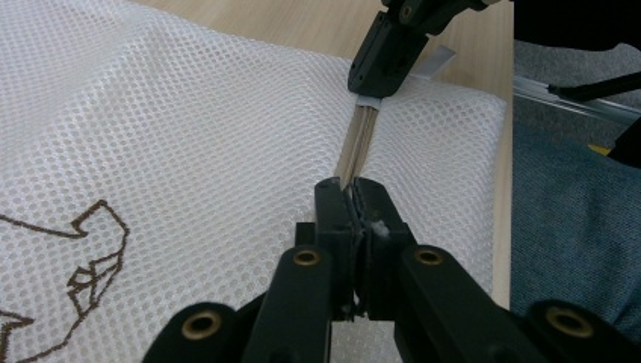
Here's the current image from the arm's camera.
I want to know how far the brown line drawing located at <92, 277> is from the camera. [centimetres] About 12.5cm.
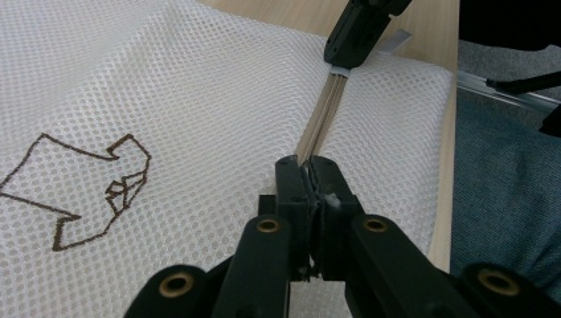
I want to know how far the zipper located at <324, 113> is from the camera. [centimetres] About 17.6cm.
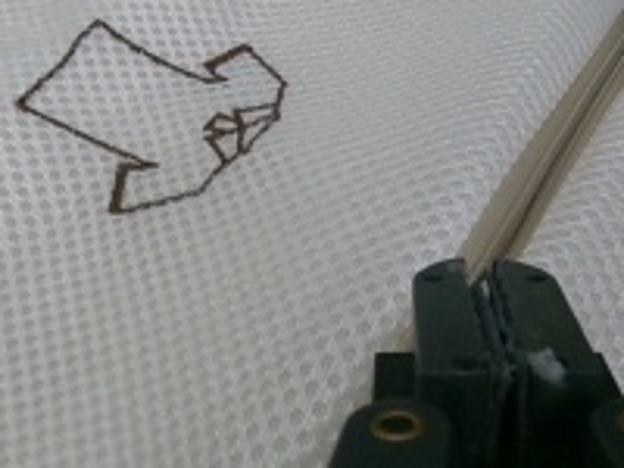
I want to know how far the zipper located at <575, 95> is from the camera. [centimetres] About 18.9cm.
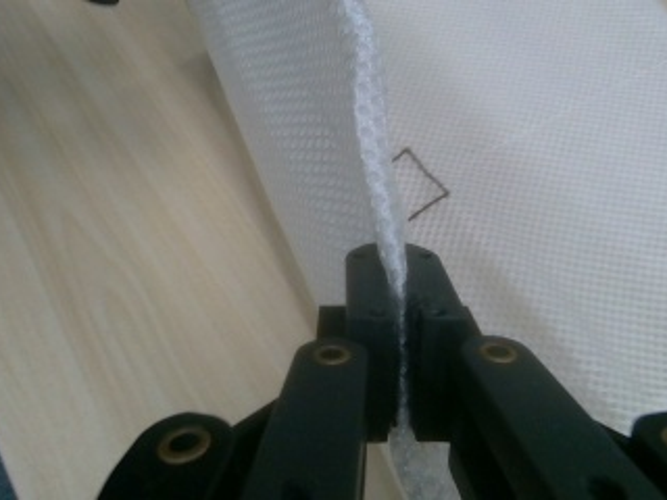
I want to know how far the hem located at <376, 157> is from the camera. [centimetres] About 10.1cm.
